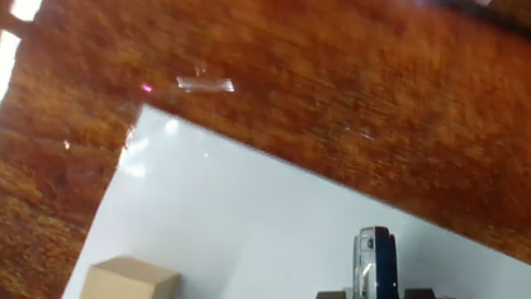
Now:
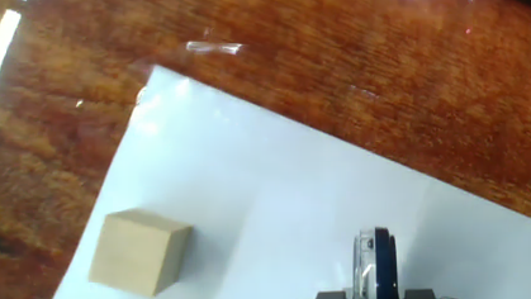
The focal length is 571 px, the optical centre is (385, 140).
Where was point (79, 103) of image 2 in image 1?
[66, 146]
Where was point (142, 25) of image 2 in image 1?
[132, 66]
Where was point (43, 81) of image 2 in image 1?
[31, 124]
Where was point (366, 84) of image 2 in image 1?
[361, 126]
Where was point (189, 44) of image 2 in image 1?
[180, 83]
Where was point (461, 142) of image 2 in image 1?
[459, 185]
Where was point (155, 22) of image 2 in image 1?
[145, 63]
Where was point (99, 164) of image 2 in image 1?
[86, 208]
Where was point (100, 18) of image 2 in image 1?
[89, 59]
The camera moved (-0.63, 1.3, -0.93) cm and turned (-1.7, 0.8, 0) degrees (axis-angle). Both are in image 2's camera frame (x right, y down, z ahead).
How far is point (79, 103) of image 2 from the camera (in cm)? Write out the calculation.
Same point in image 1: (66, 146)
Lens distortion: small
Without the rotation = (66, 146) rotated by (1.7, -0.8, 0) degrees = (55, 129)
Shift in y = 129 - 103 = 26 px
Pixels from centre = 129 - 140 = -11 px
Depth = (focal length * move down - pixels from centre * move ahead) / shift = (571 * 1.3 - (-11) * (-0.93)) / 26 = (742.3 - 10.23) / 26 = 732.07 / 26 = 28.2 cm
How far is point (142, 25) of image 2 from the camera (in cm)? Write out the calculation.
Same point in image 1: (132, 66)
Lens distortion: small
Without the rotation = (132, 66) rotated by (1.7, -0.8, 0) degrees = (121, 48)
Shift in y = 48 - 25 = 23 px
Pixels from centre = 48 - 140 = -92 px
Depth = (focal length * move down - pixels from centre * move ahead) / shift = (571 * 1.3 - (-92) * (-0.93)) / 23 = (742.3 - 85.56) / 23 = 656.74 / 23 = 28.6 cm
